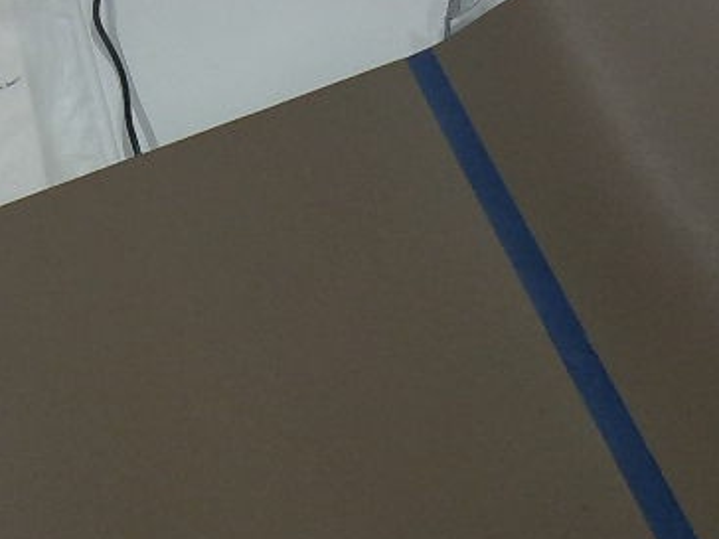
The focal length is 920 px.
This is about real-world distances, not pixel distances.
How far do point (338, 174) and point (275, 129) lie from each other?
0.032 meters

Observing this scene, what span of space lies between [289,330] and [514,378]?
7.4 cm

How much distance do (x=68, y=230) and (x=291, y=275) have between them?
85 millimetres

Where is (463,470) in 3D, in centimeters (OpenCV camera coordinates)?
(3.1, 6.0, 27.0)

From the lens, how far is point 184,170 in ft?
1.097

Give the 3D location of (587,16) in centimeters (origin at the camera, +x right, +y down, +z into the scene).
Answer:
(8.2, -9.0, 34.3)

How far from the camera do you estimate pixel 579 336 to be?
28.6 centimetres

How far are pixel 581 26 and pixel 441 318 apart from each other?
0.124 m

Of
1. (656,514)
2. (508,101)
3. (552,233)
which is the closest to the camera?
(656,514)

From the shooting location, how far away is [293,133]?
0.337 meters

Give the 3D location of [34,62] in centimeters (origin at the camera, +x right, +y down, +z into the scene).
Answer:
(-18.2, -11.6, 51.7)

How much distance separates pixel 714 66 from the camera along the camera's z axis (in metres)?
0.331

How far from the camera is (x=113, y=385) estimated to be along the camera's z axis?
0.971ft

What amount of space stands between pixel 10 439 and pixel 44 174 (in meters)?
0.220

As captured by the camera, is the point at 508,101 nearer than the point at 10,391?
No

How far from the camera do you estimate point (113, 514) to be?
0.275 m

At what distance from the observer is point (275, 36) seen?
0.509 m

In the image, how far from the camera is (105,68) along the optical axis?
51.1 centimetres

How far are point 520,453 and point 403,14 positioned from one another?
303 millimetres

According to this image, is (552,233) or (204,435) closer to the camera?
(204,435)

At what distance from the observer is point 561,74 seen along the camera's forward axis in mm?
334

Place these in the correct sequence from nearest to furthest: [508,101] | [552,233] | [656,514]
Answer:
1. [656,514]
2. [552,233]
3. [508,101]

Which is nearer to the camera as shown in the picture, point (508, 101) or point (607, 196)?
point (607, 196)
